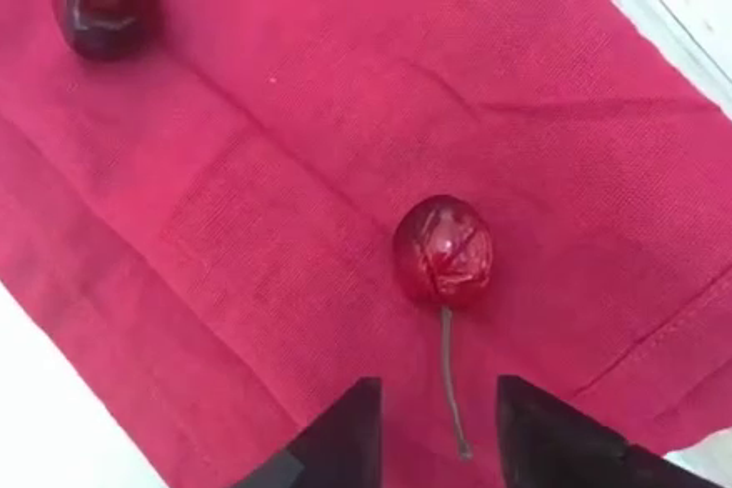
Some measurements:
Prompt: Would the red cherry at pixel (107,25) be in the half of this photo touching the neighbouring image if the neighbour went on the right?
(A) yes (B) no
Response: B

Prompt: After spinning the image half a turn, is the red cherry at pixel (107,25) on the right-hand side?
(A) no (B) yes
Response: B

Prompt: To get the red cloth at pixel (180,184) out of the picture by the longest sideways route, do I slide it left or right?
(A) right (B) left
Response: A

